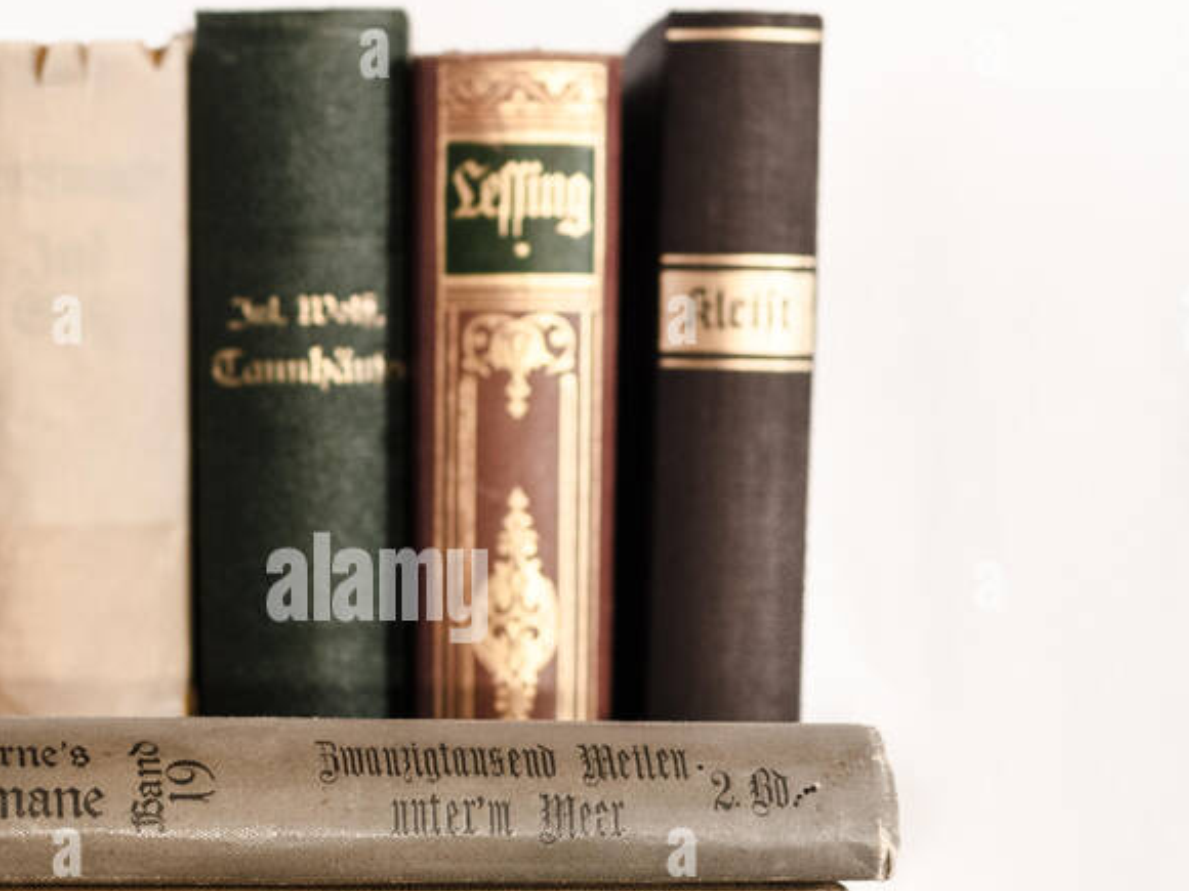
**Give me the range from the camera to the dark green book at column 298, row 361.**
25.7 inches

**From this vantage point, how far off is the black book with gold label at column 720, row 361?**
25.3 inches

